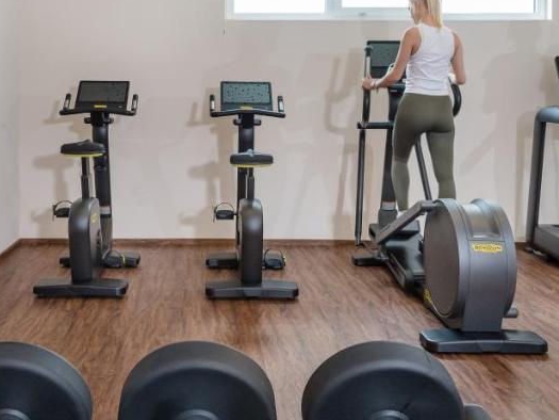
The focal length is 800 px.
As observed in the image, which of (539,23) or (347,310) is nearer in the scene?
(347,310)

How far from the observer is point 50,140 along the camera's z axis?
5343 millimetres

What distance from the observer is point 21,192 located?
535 cm

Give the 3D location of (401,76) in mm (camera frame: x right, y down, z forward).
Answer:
(679, -761, 4629)

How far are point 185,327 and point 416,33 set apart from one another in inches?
77.7

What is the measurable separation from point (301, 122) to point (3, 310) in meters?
2.52

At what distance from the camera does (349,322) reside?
3759 millimetres

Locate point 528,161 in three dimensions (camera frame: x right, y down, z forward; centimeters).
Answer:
(166, -34, 567)

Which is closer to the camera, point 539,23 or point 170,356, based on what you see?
point 170,356

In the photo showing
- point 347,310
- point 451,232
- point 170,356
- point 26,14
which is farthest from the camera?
point 26,14

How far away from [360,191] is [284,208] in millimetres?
663

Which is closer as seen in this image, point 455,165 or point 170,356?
point 170,356

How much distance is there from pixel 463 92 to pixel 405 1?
729 millimetres

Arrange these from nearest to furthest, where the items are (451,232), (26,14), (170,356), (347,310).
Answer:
1. (170,356)
2. (451,232)
3. (347,310)
4. (26,14)

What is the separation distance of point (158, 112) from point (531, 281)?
255 centimetres

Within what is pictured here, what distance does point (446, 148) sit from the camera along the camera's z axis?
450cm

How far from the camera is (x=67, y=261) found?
4.79m

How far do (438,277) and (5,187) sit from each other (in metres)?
2.83

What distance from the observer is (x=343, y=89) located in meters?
5.49

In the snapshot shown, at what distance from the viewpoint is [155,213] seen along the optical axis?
5.48 meters

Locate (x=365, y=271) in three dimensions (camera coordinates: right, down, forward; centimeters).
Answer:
(49, 36, 485)

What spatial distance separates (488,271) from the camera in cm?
330

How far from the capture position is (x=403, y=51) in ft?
14.3
